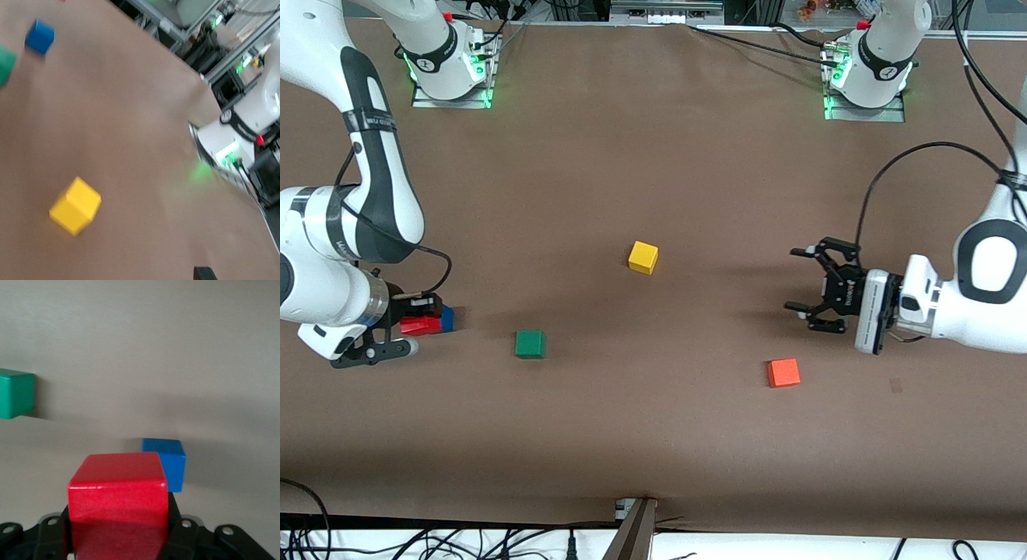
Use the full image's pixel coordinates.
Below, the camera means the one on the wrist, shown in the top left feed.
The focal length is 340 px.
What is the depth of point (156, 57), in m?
1.413
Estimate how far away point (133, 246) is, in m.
0.570
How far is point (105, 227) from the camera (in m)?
0.557
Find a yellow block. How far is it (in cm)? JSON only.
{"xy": [75, 206], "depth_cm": 48.1}
